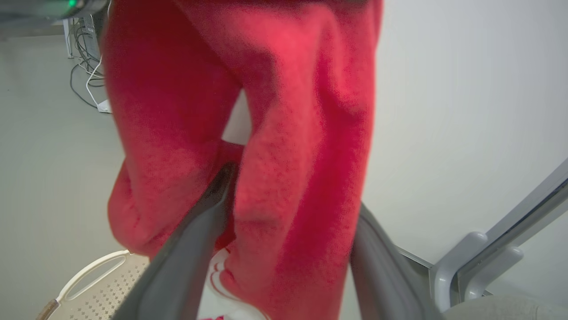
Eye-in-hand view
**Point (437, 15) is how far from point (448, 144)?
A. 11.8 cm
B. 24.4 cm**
B

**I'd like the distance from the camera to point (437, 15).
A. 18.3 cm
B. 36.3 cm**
B

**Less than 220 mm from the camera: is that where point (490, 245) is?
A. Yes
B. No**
B

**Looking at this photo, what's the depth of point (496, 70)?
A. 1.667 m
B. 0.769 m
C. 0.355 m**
C

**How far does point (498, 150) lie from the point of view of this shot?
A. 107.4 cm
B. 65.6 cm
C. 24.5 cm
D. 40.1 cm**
D

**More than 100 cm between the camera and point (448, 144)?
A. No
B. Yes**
A

